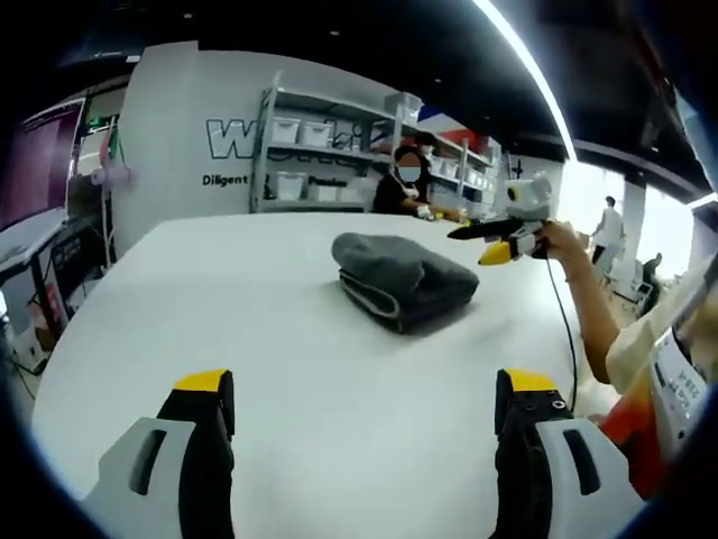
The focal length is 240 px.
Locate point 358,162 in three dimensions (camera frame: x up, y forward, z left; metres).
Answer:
(1.460, 3.045, 0.068)

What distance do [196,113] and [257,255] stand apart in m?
2.53

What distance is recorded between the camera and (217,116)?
181.3cm

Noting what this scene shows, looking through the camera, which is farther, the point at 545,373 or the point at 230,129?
the point at 230,129

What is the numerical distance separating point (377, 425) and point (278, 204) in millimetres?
2243

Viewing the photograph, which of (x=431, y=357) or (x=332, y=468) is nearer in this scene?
(x=332, y=468)

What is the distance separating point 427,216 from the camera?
1.47m

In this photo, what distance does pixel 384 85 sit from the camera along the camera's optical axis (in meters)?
2.79

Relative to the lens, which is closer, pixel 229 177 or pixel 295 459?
pixel 295 459

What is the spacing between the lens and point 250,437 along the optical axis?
0.12m

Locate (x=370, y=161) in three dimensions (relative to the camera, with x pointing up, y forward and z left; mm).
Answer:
(1471, 3029, -101)

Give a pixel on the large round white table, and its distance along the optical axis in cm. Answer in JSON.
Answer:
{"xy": [281, 337], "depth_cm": 23.7}

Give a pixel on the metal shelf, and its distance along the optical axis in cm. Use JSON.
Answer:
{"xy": [303, 157], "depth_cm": 260.5}

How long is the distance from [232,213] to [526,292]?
2.73m

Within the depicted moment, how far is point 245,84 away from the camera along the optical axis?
5.977ft

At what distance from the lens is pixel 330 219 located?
101.7cm

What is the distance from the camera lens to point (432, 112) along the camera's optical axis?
3.52m

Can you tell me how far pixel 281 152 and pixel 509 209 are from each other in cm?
269.5

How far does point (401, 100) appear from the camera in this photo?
247.5cm
